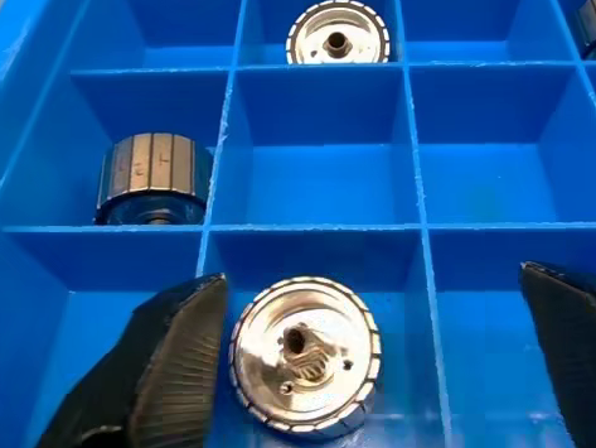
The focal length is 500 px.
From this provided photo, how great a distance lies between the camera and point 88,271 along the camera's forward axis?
0.14 metres

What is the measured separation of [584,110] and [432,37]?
0.259ft

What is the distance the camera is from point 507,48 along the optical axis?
19.3 centimetres

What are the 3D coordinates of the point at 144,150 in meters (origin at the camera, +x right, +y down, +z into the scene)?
(-0.041, -0.020, 0.135)

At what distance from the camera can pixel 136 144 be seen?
13.6 centimetres

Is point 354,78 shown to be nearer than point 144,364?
No

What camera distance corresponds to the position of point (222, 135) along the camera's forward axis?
0.444 ft

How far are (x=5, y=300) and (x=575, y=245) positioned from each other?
0.457 feet

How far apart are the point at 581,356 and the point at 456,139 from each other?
104 mm

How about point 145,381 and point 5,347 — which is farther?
point 5,347

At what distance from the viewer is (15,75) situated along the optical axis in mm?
130

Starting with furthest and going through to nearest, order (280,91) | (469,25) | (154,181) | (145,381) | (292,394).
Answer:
1. (469,25)
2. (280,91)
3. (154,181)
4. (292,394)
5. (145,381)

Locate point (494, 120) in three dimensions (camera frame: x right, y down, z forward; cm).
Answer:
(6.5, -3.4, 16.0)

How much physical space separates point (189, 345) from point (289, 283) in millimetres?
41

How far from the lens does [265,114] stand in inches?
6.40

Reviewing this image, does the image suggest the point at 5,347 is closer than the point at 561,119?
Yes

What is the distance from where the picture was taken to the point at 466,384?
0.13 m

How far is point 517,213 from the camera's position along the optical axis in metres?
0.15

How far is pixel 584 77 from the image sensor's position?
0.14 m

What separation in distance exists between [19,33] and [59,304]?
2.95 inches

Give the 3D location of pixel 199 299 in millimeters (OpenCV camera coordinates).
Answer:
(-18, 14, 93)

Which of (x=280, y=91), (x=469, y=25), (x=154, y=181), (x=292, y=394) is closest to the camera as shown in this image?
(x=292, y=394)

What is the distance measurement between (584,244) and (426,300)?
0.04 metres
